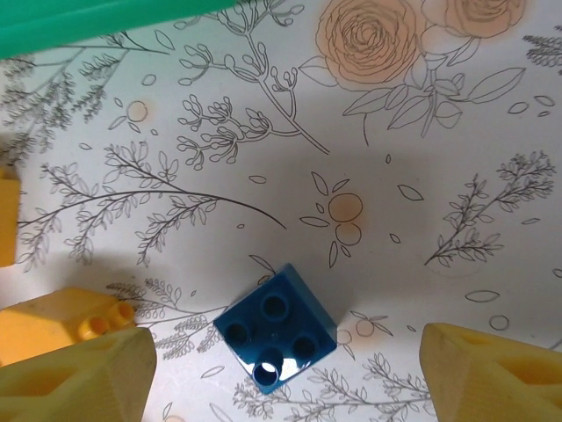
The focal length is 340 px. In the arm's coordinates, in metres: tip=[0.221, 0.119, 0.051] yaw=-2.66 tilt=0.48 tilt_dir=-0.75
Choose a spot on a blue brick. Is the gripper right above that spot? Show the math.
Blue brick: at (277, 327)
Where the gripper would land: (298, 317)
Gap right in the picture ~ -0.006 m
Gap up in the picture ~ -0.003 m
Picture right, in the arm's axes = (cos(yaw), sin(yaw)) = (cos(-2.66), sin(-2.66)) = (-0.886, -0.463)
Picture up, in the arm's axes = (-sin(yaw), cos(yaw)) = (0.463, -0.886)
Move = gap right * picture right + gap up * picture up = -0.006 * (-0.886, -0.463) + (-0.003) * (0.463, -0.886) = (0.004, 0.005) m
Goal = tip + move = (0.221, 0.119) + (0.004, 0.005) = (0.225, 0.124) m
Distance to move = sqrt(0.004**2 + 0.005**2) = 0.006 m
Lined up (within 0.02 m)? 0.006 < 0.02, so yes
